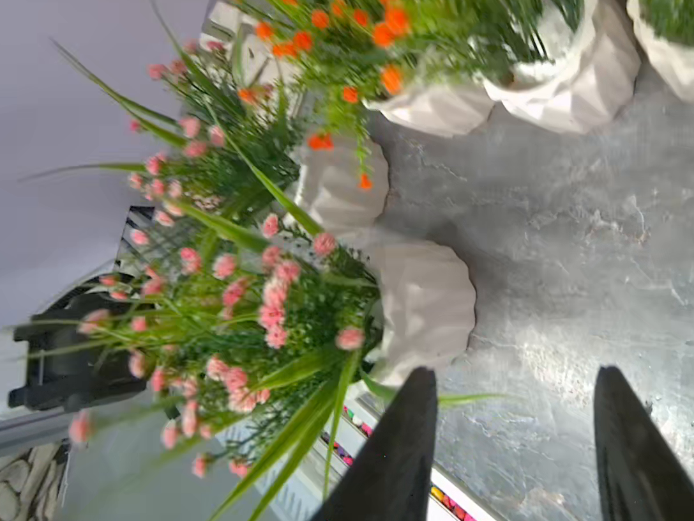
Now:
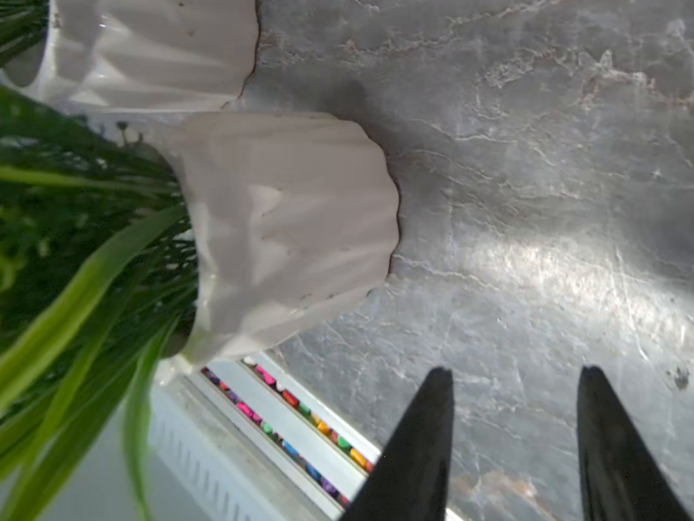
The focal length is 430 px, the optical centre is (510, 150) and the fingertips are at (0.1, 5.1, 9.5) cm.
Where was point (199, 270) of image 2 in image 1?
[384, 328]
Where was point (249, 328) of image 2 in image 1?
[399, 366]
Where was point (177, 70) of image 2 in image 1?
[347, 215]
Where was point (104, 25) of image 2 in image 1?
[319, 193]
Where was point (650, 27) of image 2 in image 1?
[618, 198]
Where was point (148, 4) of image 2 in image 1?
[340, 180]
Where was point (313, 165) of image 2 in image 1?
[433, 274]
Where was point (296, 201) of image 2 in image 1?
[427, 294]
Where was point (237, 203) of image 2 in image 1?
[401, 292]
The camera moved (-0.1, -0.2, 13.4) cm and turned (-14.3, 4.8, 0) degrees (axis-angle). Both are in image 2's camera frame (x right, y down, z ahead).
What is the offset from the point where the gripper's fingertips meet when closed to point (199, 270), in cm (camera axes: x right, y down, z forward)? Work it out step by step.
Match in image 1: (384, 328)
Lens distortion: small
With the camera's turn undone = (384, 328) rotated by (14.3, -4.8, 0) degrees = (354, 215)
Shift in x = 354 - 199 = 155 px
Pixels from centre = 354 - 510 = -156 px
Depth = (focal length · move right - pixels from centre · move ahead) / shift = (430 · (-0.1) - (-156) · 13.4) / 155 = (-43 - (-2090.4)) / 155 = 2047.4 / 155 = 13.2 cm
Right of the camera ≈ -9.6 cm
Down from the camera ≈ 3.4 cm
Offset = (right, down, depth) - fingertips = (-9.6, 3.4, 13.2) - (0.1, 5.1, 9.5) = (-9.7, -1.7, 3.7) cm
Between the fingers? no
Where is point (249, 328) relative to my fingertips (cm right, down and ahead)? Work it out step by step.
Match in image 1: (399, 366)
Lens distortion: small
With the camera's turn undone = (399, 366) rotated by (14.3, -4.8, 0) degrees = (371, 248)
Shift in x = 371 - 249 = 122 px
Pixels from centre = 371 - 510 = -139 px
Depth = (focal length · move right - pixels from centre · move ahead) / shift = (430 · (-0.1) - (-139) · 13.4) / 122 = (-43 - (-1862.6)) / 122 = 1819.6 / 122 = 14.9 cm
Right of the camera ≈ -9.1 cm
Down from the camera ≈ 5.8 cm
Offset = (right, down, depth) - fingertips = (-9.1, 5.8, 14.9) - (0.1, 5.1, 9.5) = (-9.2, 0.7, 5.4) cm
Between the fingers? no
